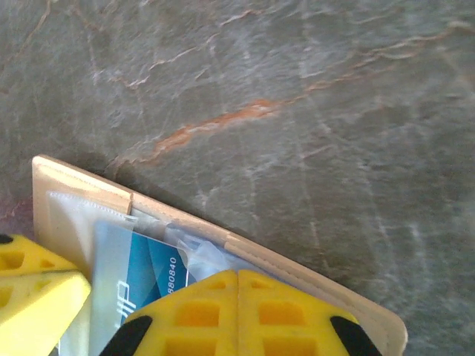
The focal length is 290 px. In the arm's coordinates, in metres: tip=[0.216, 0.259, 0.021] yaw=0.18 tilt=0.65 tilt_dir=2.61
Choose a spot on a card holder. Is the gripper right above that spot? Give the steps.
Card holder: pixel (53, 176)
Going straight down, the gripper lands at: (252, 276)
Error right in the picture ≈ -0.092 m
Error up in the picture ≈ 0.034 m
Picture right, in the arm's axes = (cos(yaw), sin(yaw)) = (cos(0.18), sin(0.18)) = (0.984, 0.179)
Picture up, in the arm's axes = (-sin(yaw), cos(yaw)) = (-0.179, 0.984)
Move = error right · picture right + error up · picture up = -0.092 · (0.984, 0.179) + 0.034 · (-0.179, 0.984) = (-0.097, 0.017) m
Target = tip + move = (0.216, 0.259) + (-0.097, 0.017) = (0.119, 0.276) m
Length of the move = √((-0.097)² + 0.017²) = 0.098 m
Lined up (within 0.02 m)? 0.098 ≥ 0.02, so no
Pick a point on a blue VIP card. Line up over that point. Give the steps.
Blue VIP card: pixel (139, 268)
Going straight down, the gripper lands at: (252, 276)
Error right in the picture ≈ -0.043 m
Error up in the picture ≈ -0.001 m
Picture right, in the arm's axes = (cos(yaw), sin(yaw)) = (cos(0.18), sin(0.18)) = (0.984, 0.179)
Picture up, in the arm's axes = (-sin(yaw), cos(yaw)) = (-0.179, 0.984)
Move = error right · picture right + error up · picture up = -0.043 · (0.984, 0.179) + (-0.001) · (-0.179, 0.984) = (-0.042, -0.009) m
Target = tip + move = (0.216, 0.259) + (-0.042, -0.009) = (0.174, 0.250) m
Length of the move = √((-0.042)² + (-0.009)²) = 0.043 m
Lined up before moving (within 0.02 m)? 0.043 ≥ 0.02, so no
